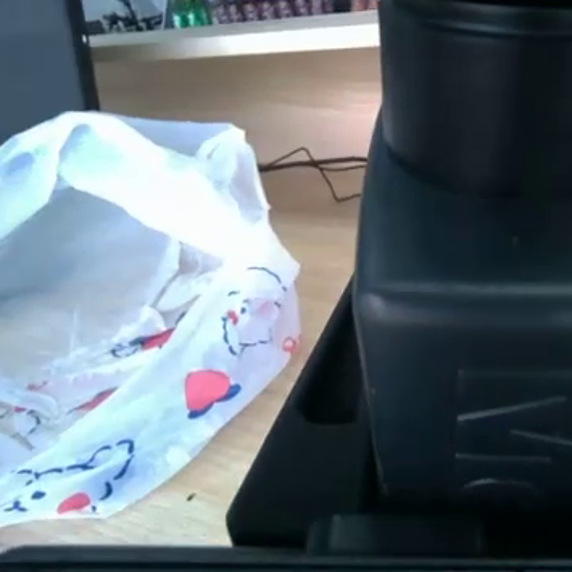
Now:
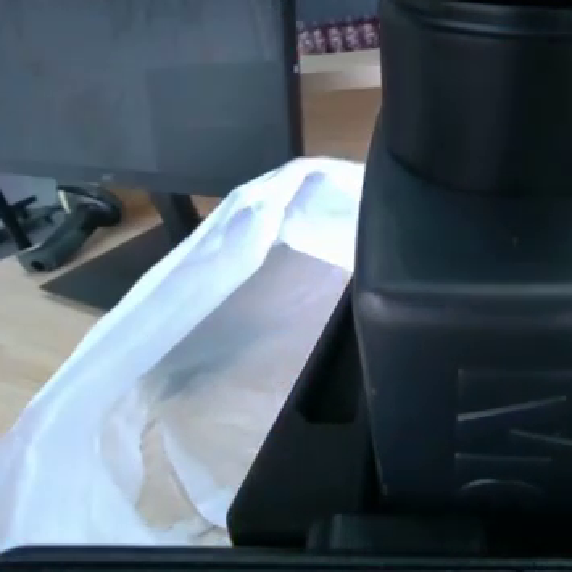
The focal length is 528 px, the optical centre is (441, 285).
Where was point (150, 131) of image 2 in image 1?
out of view
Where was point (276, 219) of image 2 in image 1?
[53, 164]
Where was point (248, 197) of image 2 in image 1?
[27, 144]
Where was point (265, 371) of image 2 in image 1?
[69, 288]
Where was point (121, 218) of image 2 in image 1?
hidden
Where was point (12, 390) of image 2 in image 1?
out of view
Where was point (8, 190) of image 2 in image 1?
out of view
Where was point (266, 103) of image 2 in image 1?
[64, 74]
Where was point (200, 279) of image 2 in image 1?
out of view
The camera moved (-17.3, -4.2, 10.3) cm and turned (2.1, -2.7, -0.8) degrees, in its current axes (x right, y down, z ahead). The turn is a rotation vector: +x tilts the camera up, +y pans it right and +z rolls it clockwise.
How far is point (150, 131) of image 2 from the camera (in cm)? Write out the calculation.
Match in image 1: out of view, so can't triangulate
Estimated depth ≈ 43.6 cm
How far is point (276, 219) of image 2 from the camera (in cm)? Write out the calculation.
Match in image 1: (53, 164)
Lens distortion: small
With the camera's turn undone = (53, 164) rotated by (-2.1, 2.7, 0.8) degrees = (94, 183)
Disparity in x = 94 - 276 = -182 px
Pixels from centre = 94 - 441 = -347 px
Depth = (focal length · move right - pixels from centre · move ahead) / disparity = (528 · (-17.3) - (-347) · 10.3) / (-182) = (-9134.4 - (-3574.1)) / (-182) = -5560.3 / (-182) = 30.6 cm
